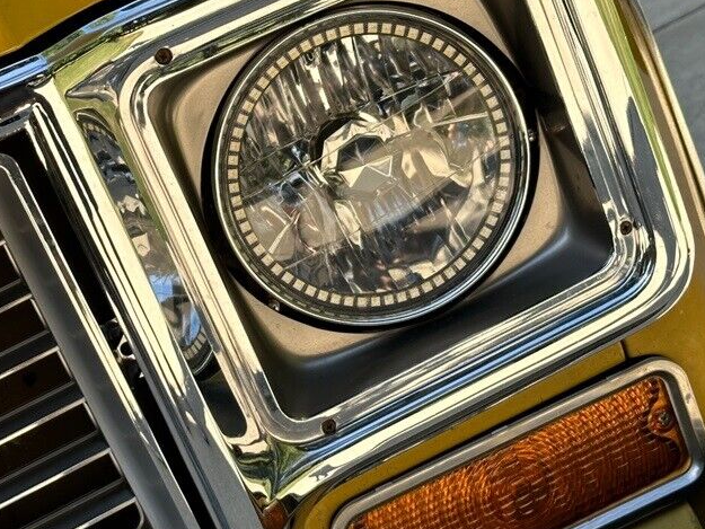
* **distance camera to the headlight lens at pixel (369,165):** 1042 mm.
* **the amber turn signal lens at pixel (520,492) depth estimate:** 1097 mm.
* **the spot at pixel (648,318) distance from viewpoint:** 1072 mm.
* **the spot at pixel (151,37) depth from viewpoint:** 997 mm.
